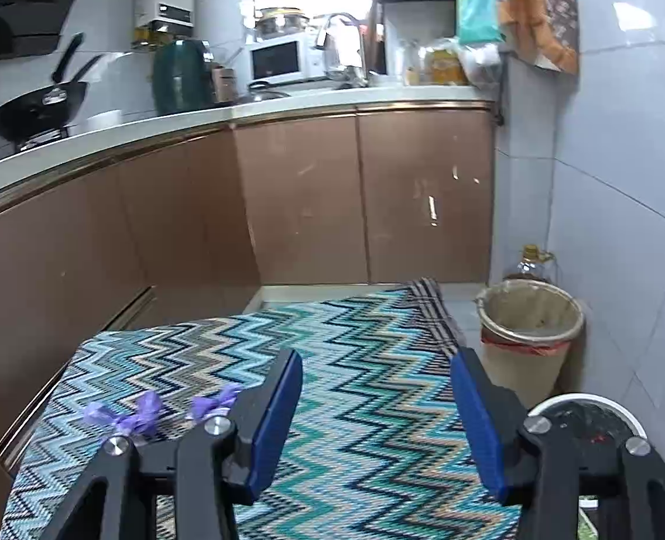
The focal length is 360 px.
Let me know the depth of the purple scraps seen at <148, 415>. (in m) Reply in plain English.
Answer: The purple scraps seen at <148, 415> is at a depth of 0.325 metres.
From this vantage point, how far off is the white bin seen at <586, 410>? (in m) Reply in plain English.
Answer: The depth of the white bin seen at <586, 410> is 0.510 metres.
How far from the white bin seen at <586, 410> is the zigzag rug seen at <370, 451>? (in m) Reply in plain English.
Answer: From the zigzag rug seen at <370, 451> to the white bin seen at <586, 410> it is 0.488 metres.
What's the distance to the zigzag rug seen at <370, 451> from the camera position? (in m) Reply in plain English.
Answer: The estimated depth of the zigzag rug seen at <370, 451> from the camera is 0.309 metres.
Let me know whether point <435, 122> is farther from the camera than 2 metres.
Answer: no
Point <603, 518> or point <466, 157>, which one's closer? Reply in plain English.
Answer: Depth-wise, of point <466, 157> and point <603, 518>, the nearer is point <603, 518>.
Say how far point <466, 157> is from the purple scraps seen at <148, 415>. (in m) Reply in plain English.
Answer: The straight-line distance between point <466, 157> and the purple scraps seen at <148, 415> is 1.130 metres.
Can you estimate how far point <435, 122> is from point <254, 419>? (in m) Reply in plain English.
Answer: distance from point <254, 419> to point <435, 122> is roughly 1.160 metres
